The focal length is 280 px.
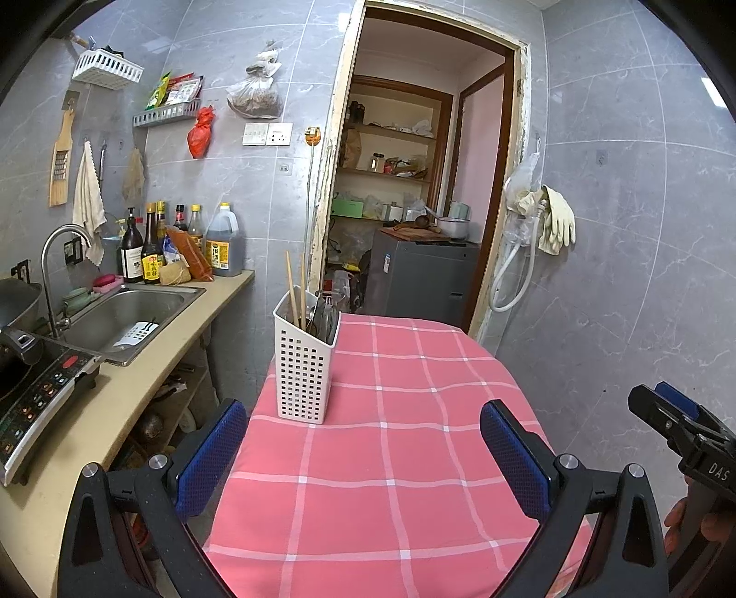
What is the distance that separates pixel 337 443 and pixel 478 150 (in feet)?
6.04

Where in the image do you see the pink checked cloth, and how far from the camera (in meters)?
[405, 442], 0.371 meters

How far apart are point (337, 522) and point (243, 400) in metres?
1.14

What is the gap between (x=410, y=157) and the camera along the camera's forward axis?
2053mm

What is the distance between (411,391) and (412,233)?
3.817 ft

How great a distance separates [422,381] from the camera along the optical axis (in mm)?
530

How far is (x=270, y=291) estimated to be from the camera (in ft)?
3.36

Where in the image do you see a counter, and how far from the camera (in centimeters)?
(138, 382), 36.2 centimeters

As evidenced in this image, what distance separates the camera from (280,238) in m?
0.95

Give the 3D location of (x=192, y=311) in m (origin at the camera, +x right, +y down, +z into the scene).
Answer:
(-0.434, -0.023, 0.624)

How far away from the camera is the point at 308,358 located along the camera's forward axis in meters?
0.34

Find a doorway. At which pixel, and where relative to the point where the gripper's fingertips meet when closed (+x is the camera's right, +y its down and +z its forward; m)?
(414,207), offset (0.397, -0.914, 1.936)

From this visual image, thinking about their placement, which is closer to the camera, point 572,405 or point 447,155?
point 572,405

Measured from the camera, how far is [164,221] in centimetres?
75.2

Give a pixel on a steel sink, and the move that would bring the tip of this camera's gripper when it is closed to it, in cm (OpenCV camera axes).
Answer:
(124,318), offset (-77.7, -4.2, 54.9)

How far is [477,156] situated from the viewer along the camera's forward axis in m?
1.49

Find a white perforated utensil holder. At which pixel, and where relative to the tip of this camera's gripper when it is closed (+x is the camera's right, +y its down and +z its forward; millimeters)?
(305,364), offset (-73, 20, 218)

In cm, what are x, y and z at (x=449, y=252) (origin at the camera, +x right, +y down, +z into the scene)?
(44.7, -35.7, 141.1)

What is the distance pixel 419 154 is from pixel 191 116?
1873mm

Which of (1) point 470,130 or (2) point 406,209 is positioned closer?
(1) point 470,130

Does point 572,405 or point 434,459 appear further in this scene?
point 572,405

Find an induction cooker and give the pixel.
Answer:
(37, 391)

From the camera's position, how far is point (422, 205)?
80.88 inches
